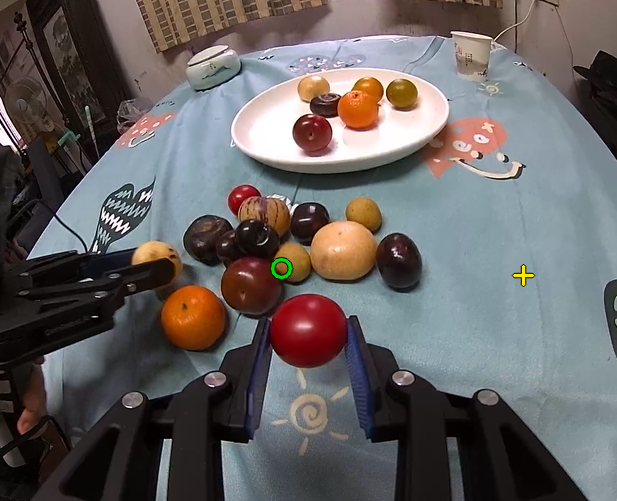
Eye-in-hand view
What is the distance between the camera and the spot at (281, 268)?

The distance from the camera to the spot at (281, 268) is 7.6in.

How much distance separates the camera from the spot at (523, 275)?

The spot at (523, 275) appears at a camera distance of 6.3in.

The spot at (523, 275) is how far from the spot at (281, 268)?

Straight-line distance, the spot at (281, 268) to the spot at (523, 275): 6.8in.

